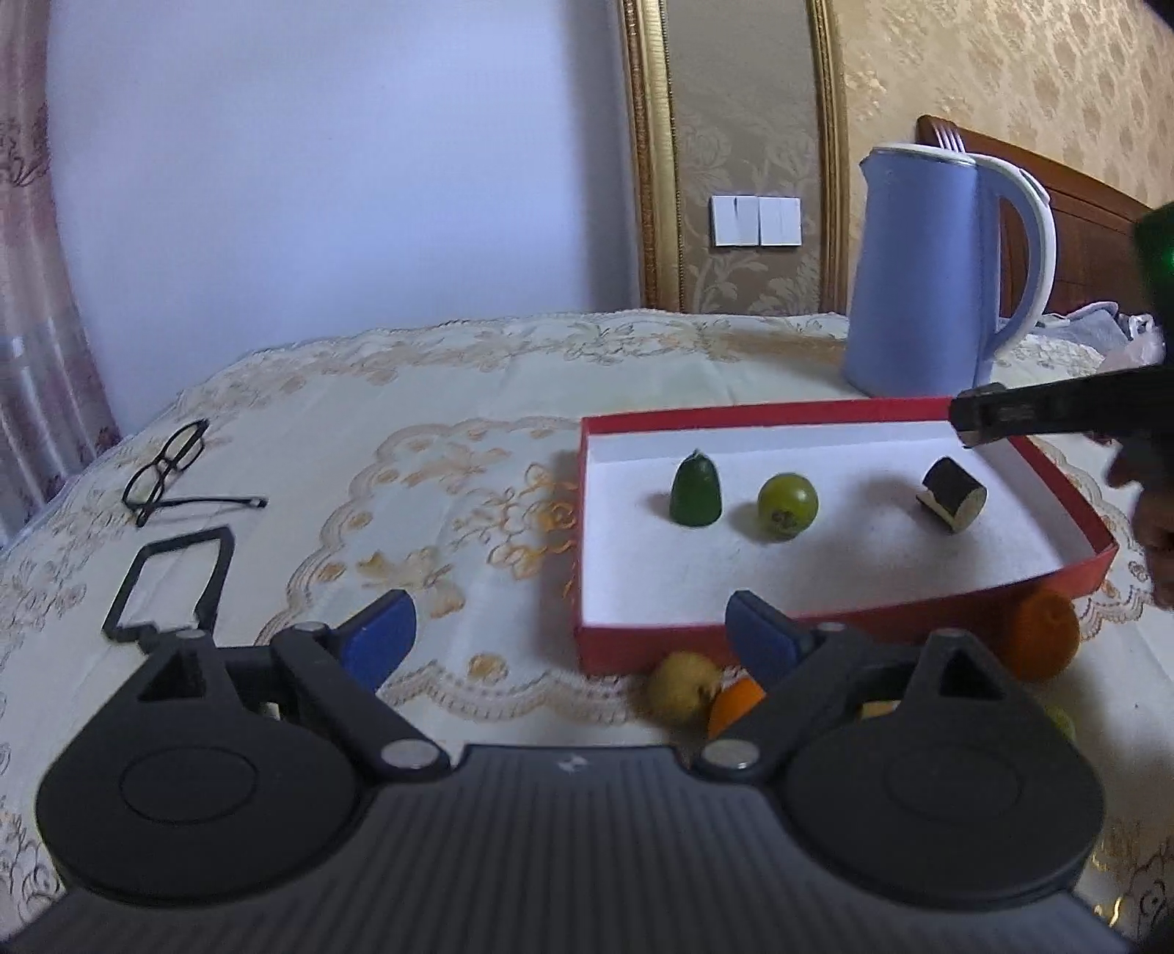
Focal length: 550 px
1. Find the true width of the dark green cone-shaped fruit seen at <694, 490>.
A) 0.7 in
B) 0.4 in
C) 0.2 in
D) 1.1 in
D)
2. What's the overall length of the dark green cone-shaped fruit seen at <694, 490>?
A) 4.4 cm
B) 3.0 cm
A)
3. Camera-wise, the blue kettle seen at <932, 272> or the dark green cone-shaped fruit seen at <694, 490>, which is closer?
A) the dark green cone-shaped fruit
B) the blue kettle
A)
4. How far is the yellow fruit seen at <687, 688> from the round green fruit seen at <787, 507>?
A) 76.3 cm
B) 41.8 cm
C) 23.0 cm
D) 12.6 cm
D)
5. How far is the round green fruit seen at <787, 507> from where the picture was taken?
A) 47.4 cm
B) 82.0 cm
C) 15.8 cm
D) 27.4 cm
D)
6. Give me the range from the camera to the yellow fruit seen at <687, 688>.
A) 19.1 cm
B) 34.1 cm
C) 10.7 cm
A)
